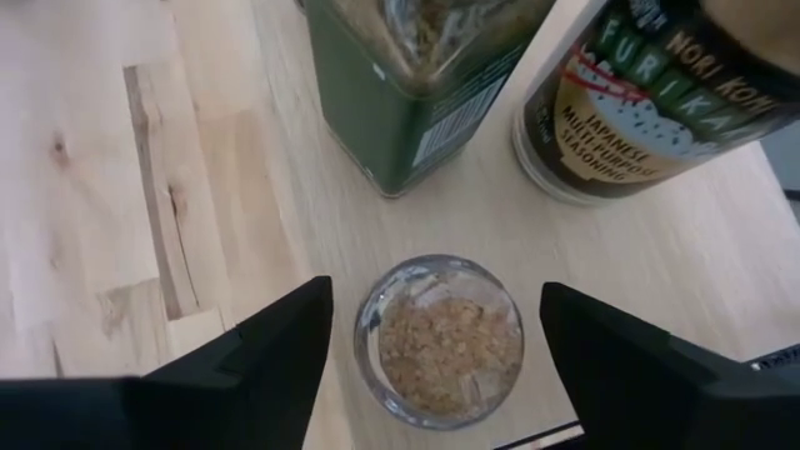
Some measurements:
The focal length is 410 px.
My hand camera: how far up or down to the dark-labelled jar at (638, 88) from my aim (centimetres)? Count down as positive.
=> -5.3
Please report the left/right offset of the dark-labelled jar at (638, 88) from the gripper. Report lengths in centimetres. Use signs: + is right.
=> 4.5
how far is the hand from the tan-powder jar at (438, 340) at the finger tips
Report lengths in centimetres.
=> 2.6
